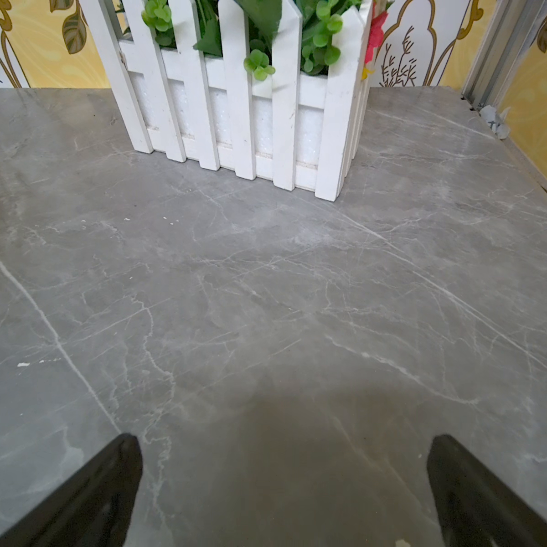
The left/right gap between the gripper fingers and the white picket flower box near <240, 128> measures 1.3 in to the left.
In the gripper frame, the vertical correction needed to align with the white picket flower box near <240, 128> is 3.0 in up.
To be level with the white picket flower box near <240, 128>, the gripper must still advance 8.1 in.
